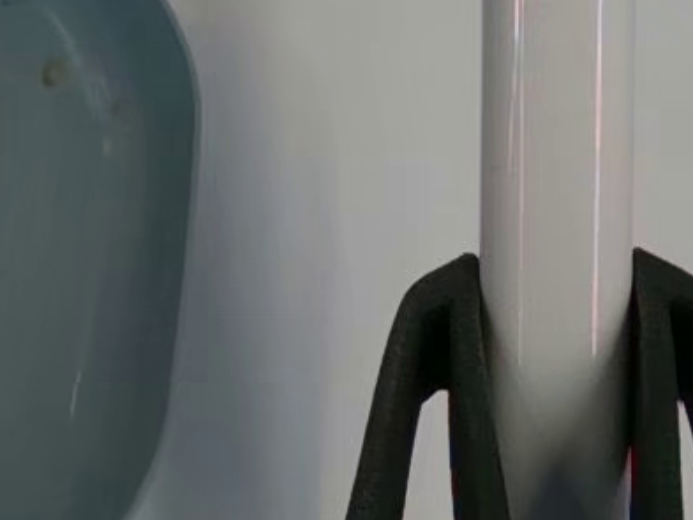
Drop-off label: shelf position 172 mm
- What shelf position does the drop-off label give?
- 172 mm
- Range to pixel (x=320, y=18)? Round it.
- 22 cm
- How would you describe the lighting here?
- Dim and fairly soft, with some shiny reflections.
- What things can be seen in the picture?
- A glossy white cylinder, a pair of black gripper fingers and part of a rounded blue-grey dish or container are in view on a pale surface.
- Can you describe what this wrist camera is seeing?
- Two black gripper fingers are on either side of a smooth, shiny white cylindrical object. A blue-grey container or dish with rounded corners is partly visible on the left. Both are seen against a plain pale surface.
- How far does pixel (x=14, y=464) lie from the point of view of this shot? Round it.
- 16 cm
